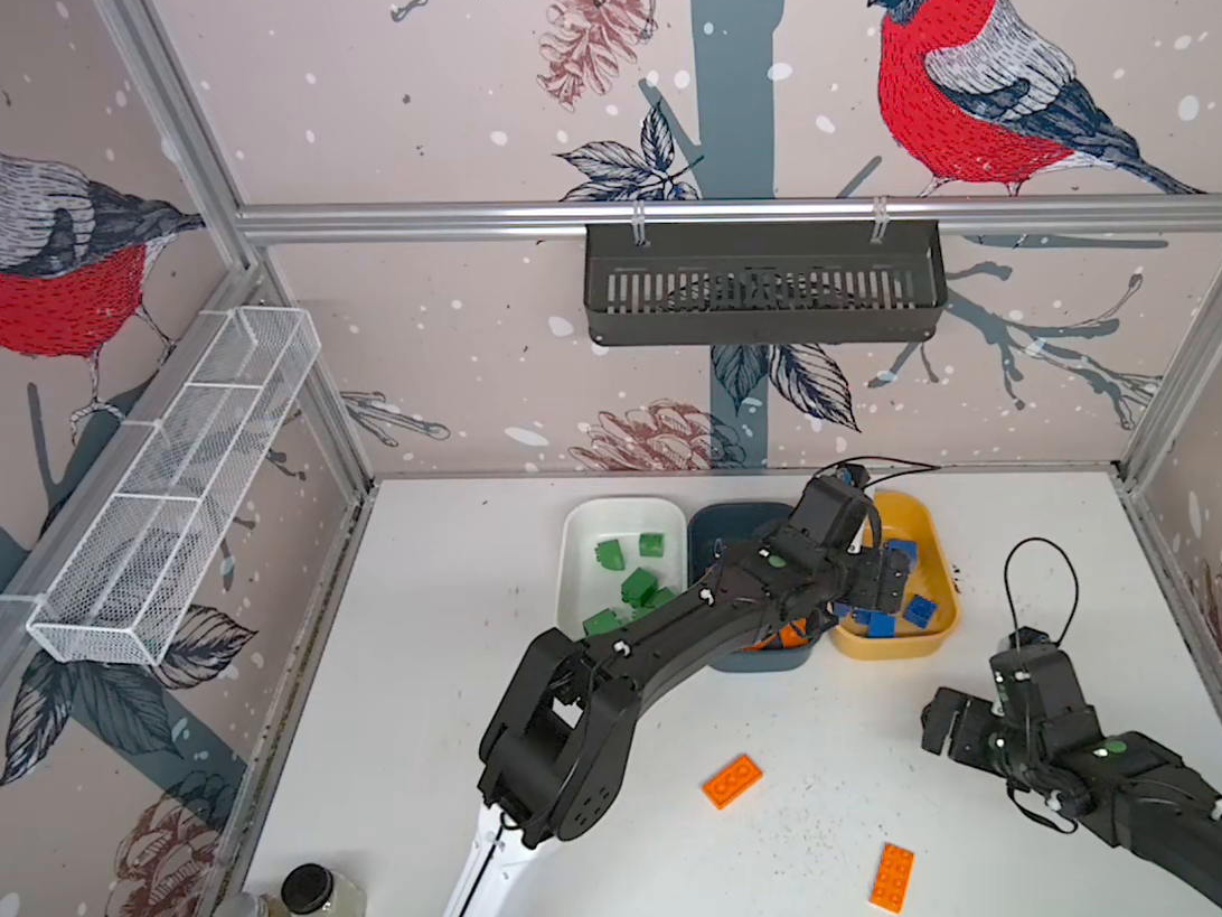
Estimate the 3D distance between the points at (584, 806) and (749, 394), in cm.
75.2
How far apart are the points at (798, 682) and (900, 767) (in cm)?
15.6
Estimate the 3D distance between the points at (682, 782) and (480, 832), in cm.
34.5
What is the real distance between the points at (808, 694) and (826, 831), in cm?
16.9
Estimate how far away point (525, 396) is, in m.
1.18
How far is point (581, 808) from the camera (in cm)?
56.2
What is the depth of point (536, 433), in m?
1.22
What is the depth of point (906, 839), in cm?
88.8
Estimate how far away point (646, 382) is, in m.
1.16
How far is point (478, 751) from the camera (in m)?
0.60
